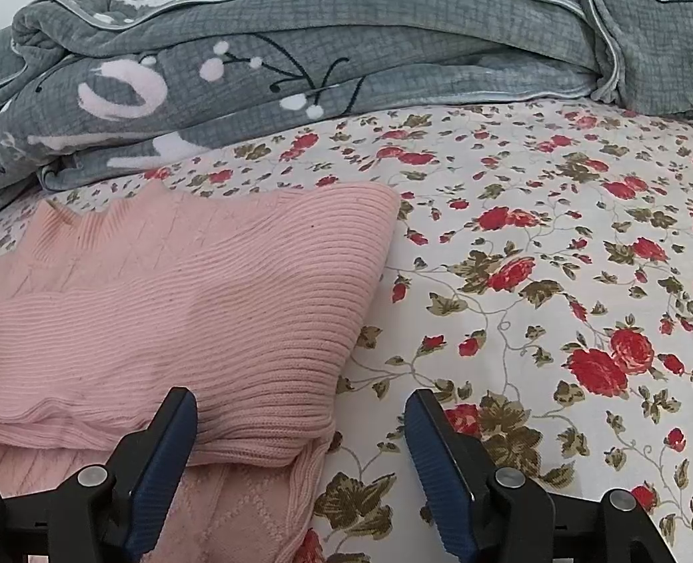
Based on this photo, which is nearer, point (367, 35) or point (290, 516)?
point (290, 516)

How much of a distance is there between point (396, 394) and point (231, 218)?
15.0cm

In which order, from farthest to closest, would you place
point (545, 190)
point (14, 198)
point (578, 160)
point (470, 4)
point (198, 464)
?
point (14, 198), point (470, 4), point (578, 160), point (545, 190), point (198, 464)

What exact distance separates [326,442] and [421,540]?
4.2 cm

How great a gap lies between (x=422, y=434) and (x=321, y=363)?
4.3 cm

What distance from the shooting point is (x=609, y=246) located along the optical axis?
0.566ft

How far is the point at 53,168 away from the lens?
0.37 m

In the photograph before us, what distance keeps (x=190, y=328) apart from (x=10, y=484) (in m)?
0.11

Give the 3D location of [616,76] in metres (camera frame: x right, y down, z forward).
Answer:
(0.259, -0.190, 0.288)

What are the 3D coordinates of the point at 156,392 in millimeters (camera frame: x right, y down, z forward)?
(-67, 39, 130)

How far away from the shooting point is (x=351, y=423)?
12.8 centimetres

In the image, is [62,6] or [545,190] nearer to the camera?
[545,190]

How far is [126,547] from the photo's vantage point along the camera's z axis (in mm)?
55

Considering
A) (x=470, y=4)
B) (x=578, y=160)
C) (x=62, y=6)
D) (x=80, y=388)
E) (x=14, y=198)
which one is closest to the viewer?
(x=80, y=388)

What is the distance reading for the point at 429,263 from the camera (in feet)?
0.60

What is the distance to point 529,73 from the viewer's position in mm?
322

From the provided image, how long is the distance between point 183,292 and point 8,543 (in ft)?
0.46

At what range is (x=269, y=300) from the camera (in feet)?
0.50

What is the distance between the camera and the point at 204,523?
0.317 feet

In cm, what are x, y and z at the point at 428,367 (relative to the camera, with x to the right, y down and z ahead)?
(2.9, 3.0, 13.9)

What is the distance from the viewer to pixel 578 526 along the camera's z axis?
6.1 centimetres

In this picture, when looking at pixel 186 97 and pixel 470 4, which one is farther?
pixel 186 97

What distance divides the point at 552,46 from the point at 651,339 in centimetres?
30.4
